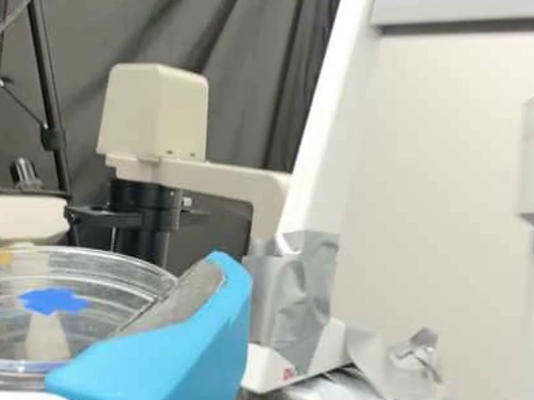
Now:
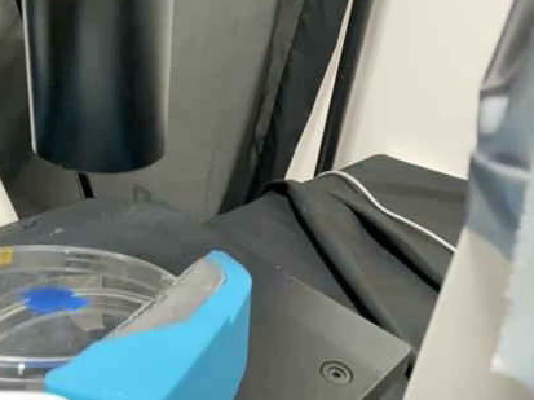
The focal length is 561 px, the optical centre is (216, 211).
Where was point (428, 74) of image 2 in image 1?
[358, 302]
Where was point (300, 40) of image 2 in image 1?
hidden
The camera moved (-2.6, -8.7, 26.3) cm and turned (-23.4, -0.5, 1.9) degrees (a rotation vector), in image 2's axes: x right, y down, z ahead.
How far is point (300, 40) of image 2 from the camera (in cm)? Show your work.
Same point in image 1: hidden, so can't triangulate
Depth ≈ 102.4 cm
